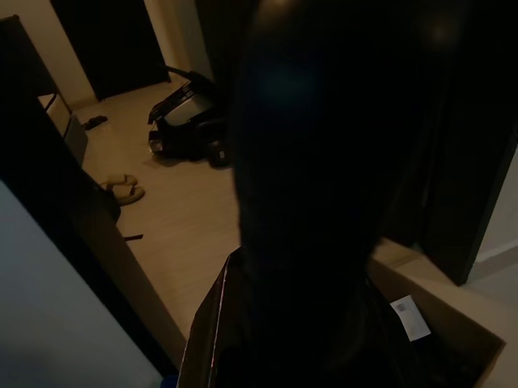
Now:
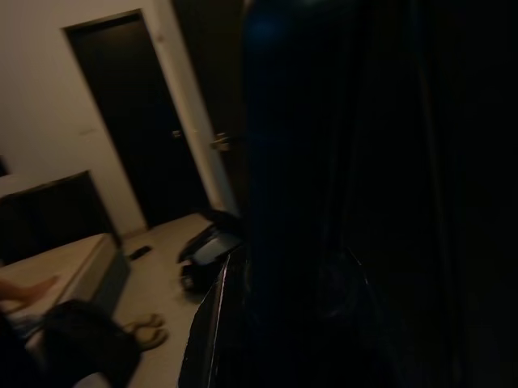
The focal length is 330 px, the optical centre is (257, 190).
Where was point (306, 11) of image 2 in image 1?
on the gripper
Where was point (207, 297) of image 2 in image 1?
on the gripper
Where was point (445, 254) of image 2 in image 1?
[456, 81]
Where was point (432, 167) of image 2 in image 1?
out of view
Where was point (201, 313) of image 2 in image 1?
on the gripper
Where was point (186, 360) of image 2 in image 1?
on the gripper
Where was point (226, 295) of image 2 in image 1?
on the gripper
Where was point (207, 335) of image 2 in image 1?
on the gripper
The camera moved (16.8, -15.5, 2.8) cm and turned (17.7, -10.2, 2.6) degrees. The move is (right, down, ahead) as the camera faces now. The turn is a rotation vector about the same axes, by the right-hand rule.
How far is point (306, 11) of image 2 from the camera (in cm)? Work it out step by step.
Match in image 1: it moves with the camera, so can't triangulate
Depth ≈ 4.4 cm
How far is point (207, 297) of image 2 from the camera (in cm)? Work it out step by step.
Match in image 1: it moves with the camera, so can't triangulate
Depth ≈ 7.7 cm
